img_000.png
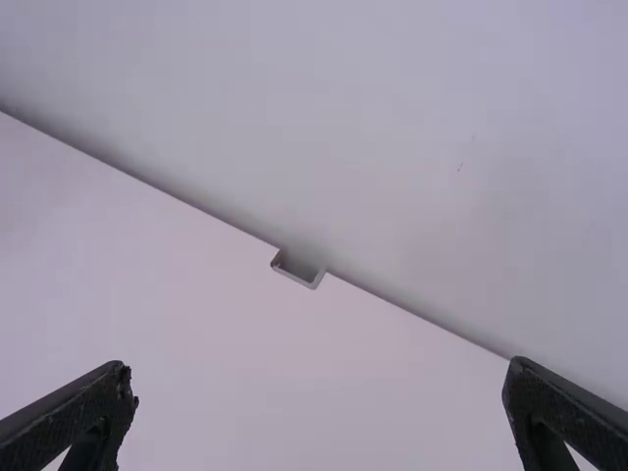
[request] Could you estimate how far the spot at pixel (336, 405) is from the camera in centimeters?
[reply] 38.3 cm
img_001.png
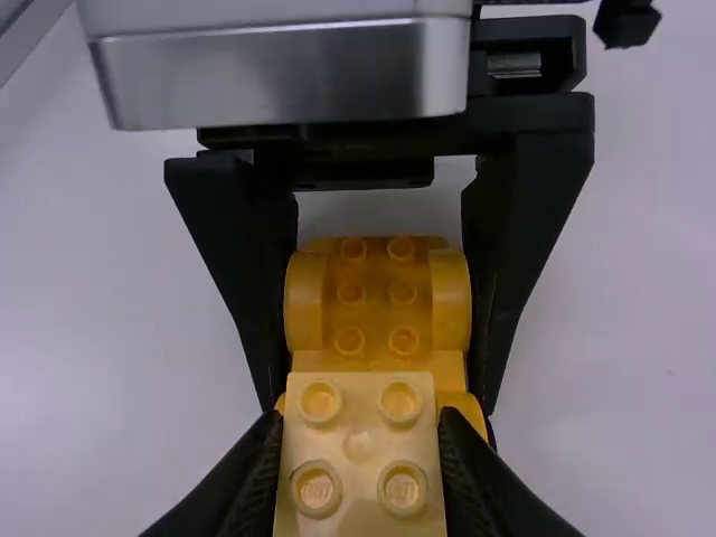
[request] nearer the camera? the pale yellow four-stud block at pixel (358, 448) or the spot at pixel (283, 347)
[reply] the pale yellow four-stud block at pixel (358, 448)
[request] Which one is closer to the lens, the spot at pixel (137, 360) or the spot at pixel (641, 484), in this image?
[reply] the spot at pixel (641, 484)
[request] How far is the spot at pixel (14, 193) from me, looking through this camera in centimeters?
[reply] 20.4 cm
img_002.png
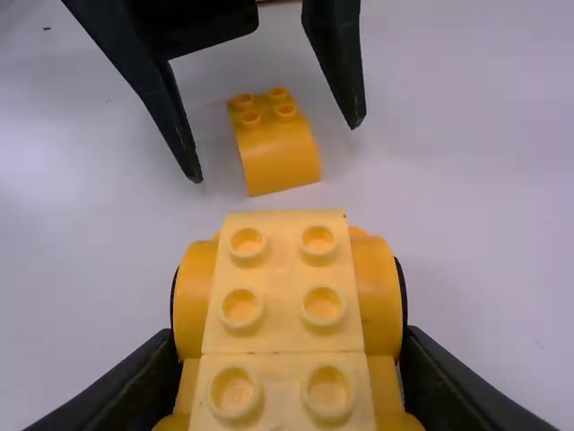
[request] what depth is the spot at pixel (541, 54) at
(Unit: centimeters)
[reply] 21.8 cm
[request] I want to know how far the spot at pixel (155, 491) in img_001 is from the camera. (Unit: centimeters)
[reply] 13.5 cm
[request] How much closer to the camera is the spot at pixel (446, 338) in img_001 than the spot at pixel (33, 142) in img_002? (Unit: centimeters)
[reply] 7.5 cm
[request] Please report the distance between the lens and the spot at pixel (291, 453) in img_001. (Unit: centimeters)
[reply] 8.9 cm
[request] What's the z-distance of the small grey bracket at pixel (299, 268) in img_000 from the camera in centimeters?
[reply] 50.7 cm
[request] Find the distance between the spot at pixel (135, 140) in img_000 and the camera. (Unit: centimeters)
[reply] 51.5 cm
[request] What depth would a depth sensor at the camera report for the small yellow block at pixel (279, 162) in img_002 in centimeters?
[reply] 15.0 cm
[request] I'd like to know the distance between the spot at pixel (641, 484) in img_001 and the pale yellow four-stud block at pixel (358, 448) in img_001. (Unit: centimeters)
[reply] 9.7 cm
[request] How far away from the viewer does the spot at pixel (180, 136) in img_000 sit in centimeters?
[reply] 46.7 cm
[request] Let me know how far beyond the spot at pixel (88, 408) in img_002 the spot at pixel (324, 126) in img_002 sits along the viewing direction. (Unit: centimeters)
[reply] 12.8 cm
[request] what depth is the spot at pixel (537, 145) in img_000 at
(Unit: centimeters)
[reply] 28.4 cm
